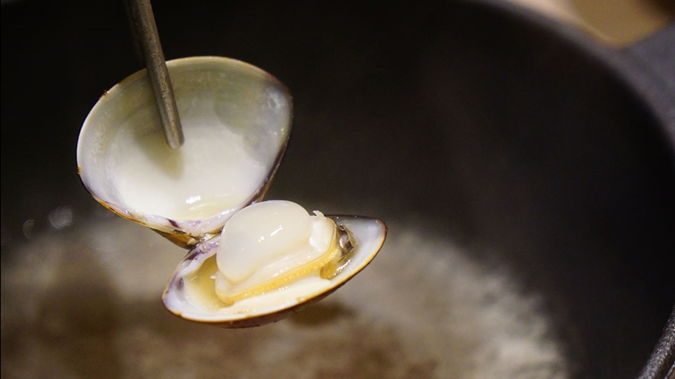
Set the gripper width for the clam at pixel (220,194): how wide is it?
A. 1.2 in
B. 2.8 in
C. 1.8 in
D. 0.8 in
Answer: C
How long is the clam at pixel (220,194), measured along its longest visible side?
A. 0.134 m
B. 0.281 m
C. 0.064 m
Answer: C
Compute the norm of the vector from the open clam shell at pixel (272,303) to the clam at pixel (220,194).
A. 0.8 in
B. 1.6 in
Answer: B
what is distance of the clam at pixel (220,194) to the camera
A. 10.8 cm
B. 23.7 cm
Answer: B
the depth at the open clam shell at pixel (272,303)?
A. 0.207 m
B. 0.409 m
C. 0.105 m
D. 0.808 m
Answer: A
